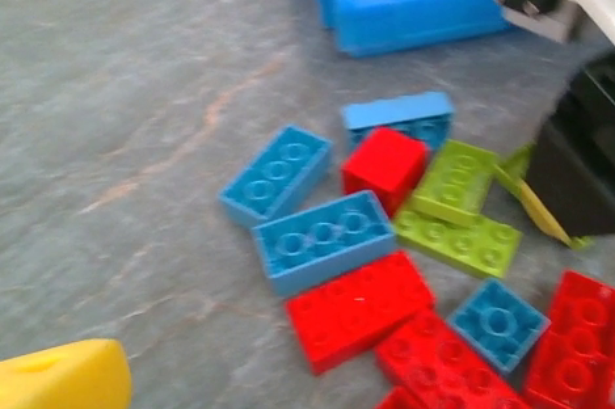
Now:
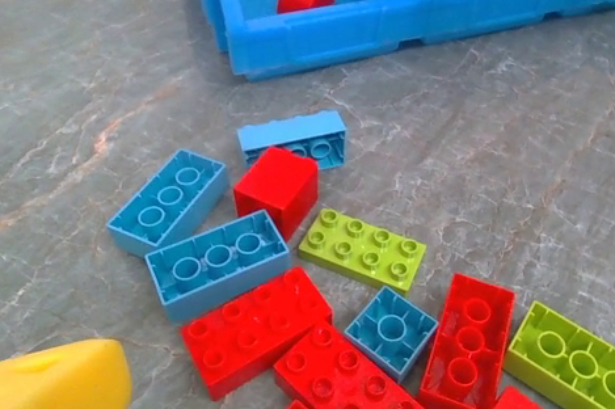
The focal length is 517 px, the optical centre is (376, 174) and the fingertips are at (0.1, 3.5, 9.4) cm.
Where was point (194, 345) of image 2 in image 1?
[299, 320]
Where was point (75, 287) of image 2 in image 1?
[188, 253]
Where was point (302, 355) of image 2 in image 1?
[405, 341]
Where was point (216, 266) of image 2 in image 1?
[320, 244]
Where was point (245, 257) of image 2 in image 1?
[350, 237]
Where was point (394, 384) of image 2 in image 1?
[499, 381]
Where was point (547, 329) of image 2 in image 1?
out of view
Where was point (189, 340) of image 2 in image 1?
[294, 314]
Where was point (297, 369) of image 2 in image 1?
[399, 354]
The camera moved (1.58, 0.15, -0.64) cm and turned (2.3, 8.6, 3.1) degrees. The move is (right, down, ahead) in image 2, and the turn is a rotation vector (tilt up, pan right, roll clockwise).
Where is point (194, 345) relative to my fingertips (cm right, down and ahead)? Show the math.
In image 1: (299, 320)
Lens distortion: small
Corrected for the turn = (299, 320) rotated by (-2.3, -8.6, -3.1) degrees = (225, 354)
Disparity in x = 225 − 194 = 31 px
Pixels from centre = 225 − 376 = -151 px
Depth = (focal length × move right − pixels from centre × move ahead) ÷ disparity = (517 × 1.58 − (-151) × (-0.64)) ÷ 31 = (816.86 − 96.64) ÷ 31 = 720.22 ÷ 31 = 23.2 cm
Right of the camera = (x − centre x) × depth ÷ focal length = (194 − 376) × 23.2 ÷ 517 = -8.2 cm
Down from the camera = (y − centre y) × depth ÷ focal length = (345 − 174) × 23.2 ÷ 517 = 7.7 cm
From the fingertips = (right, down, depth) − fingertips = (-8.2, 7.7, 23.2) − (0.1, 3.5, 9.4) = (-8.3, 4.2, 13.8) cm
Between the fingers? no
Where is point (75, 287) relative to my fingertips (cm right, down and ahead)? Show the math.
In image 1: (188, 253)
Lens distortion: small, but the parallax is too slight for a reliable depth
Estimated depth ≈ 26.2 cm
Right of the camera ≈ -15.4 cm
Down from the camera ≈ 5.8 cm
From the fingertips = (right, down, depth) − fingertips = (-15.4, 5.8, 26.2) − (0.1, 3.5, 9.4) = (-15.5, 2.3, 16.8) cm
Between the fingers? no
